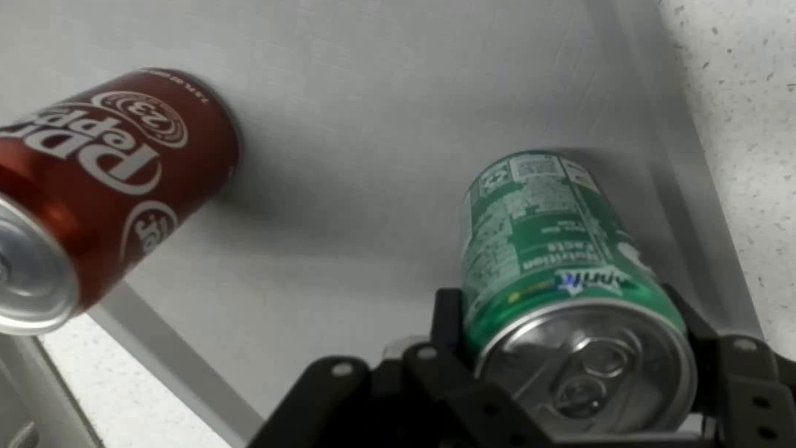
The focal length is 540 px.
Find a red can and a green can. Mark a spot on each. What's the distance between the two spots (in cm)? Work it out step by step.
Red can: at (118, 161), depth ≈ 16.9 cm
Green can: at (549, 227), depth ≈ 14.9 cm
Difference in the image plane ≈ 13.4 cm
Depth difference = 16.9 - 14.9 = 2.0 cm
Total distance = √(difference in the image plane² + depth difference²) = √(13.4² + 2.0²) = 13.5 cm
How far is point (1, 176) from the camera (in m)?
0.142
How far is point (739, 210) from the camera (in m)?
0.233
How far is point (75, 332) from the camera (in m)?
0.319
